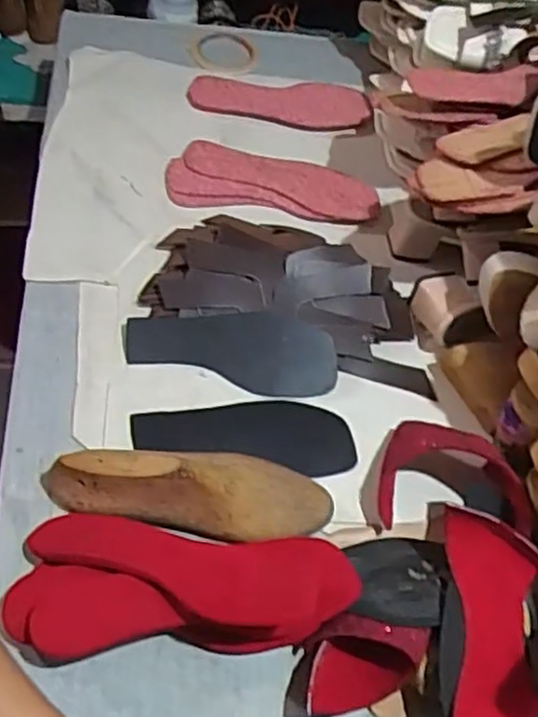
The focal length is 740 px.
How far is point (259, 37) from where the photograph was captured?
1.180 meters

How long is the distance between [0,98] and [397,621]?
105.4 cm

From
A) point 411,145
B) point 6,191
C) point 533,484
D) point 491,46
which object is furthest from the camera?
point 6,191

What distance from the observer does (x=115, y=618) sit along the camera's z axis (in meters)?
0.548

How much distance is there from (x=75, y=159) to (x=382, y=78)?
45.7cm

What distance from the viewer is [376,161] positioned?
0.971 meters

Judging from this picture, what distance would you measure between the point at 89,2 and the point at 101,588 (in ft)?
3.568

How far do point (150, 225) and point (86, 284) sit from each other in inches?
4.50

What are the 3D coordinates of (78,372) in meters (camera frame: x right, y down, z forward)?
(-0.187, 0.013, 0.720)

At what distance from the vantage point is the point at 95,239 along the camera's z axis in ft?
2.694

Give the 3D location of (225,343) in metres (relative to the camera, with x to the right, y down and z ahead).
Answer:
(-0.045, -0.016, 0.748)

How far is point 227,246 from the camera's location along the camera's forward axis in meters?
0.793

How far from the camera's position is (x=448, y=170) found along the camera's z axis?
731mm

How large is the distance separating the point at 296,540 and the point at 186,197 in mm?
457

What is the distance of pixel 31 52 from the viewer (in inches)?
50.72

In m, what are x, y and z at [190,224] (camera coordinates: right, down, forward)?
(-0.090, -0.154, 0.849)

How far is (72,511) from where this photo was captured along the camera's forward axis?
622 mm

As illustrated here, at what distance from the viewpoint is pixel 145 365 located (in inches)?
28.83

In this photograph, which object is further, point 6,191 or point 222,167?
point 6,191

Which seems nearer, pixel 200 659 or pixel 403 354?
pixel 200 659

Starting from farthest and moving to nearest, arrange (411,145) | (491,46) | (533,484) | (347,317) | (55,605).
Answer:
(411,145)
(491,46)
(347,317)
(533,484)
(55,605)

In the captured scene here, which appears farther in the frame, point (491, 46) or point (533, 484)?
point (491, 46)

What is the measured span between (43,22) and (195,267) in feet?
2.568
